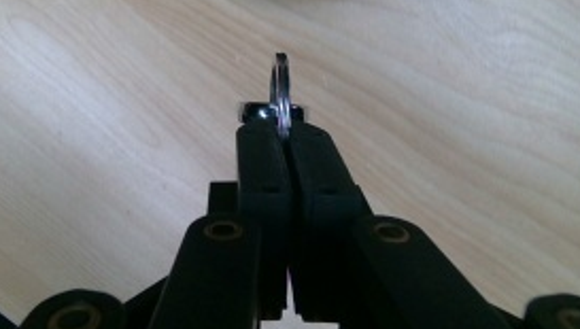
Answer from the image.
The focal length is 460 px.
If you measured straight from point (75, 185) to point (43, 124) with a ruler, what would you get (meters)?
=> It's about 0.037 m.
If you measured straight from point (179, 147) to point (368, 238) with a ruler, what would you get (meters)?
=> It's about 0.180 m.
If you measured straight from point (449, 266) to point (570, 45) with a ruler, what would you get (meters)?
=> It's about 0.220 m.
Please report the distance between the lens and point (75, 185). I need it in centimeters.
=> Maybe 23.9 cm.
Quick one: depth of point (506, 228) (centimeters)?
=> It's roughly 25.5 cm from the lens.
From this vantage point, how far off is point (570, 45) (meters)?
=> 0.241 m or so.
